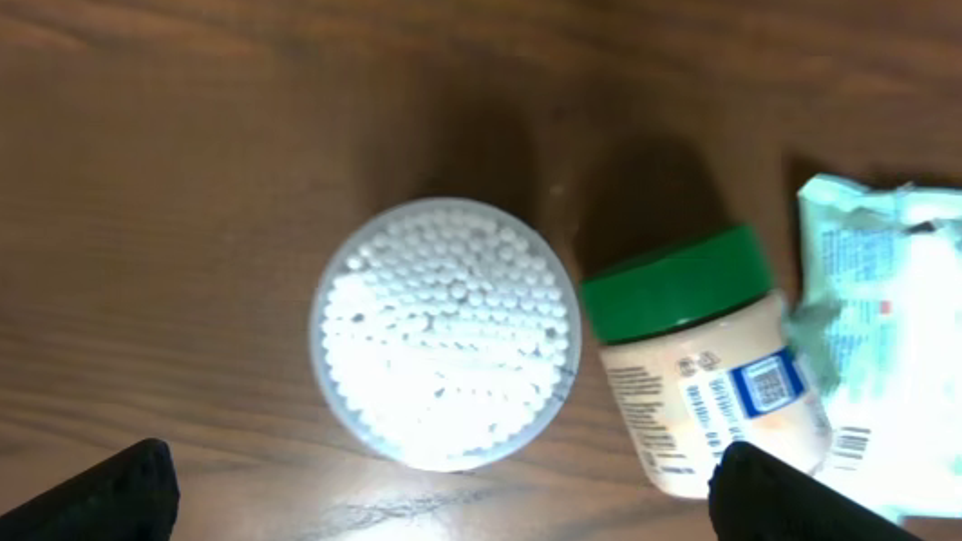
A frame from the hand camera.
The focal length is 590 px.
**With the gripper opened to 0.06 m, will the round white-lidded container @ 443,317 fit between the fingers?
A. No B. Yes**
A. No

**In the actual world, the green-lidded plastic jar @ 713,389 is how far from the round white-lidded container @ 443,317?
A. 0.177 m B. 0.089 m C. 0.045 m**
B. 0.089 m

